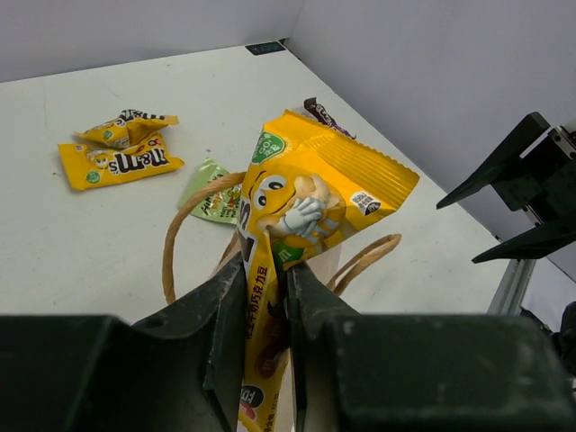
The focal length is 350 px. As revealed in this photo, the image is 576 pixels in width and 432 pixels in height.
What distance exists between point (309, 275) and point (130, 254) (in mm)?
345

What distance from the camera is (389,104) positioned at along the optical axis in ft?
2.589

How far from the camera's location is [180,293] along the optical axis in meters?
0.401

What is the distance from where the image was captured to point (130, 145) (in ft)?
1.581

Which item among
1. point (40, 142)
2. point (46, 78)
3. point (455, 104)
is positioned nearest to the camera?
point (40, 142)

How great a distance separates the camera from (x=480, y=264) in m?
0.642

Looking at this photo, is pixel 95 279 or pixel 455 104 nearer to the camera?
pixel 95 279

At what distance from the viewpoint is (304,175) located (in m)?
0.125

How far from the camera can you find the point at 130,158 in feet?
1.476

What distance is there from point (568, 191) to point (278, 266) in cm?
33.6

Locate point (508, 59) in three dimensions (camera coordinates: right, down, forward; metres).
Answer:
(0.406, -0.285, 0.623)

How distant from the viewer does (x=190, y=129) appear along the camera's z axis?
0.557 meters

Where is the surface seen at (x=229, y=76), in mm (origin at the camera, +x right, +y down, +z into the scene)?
(-99, -277, 680)

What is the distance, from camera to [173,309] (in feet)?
0.282

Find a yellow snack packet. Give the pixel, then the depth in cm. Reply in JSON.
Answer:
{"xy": [306, 202], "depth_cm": 12.0}

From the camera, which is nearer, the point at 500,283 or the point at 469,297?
the point at 469,297

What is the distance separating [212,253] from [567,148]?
385 mm

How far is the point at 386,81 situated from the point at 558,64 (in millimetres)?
301
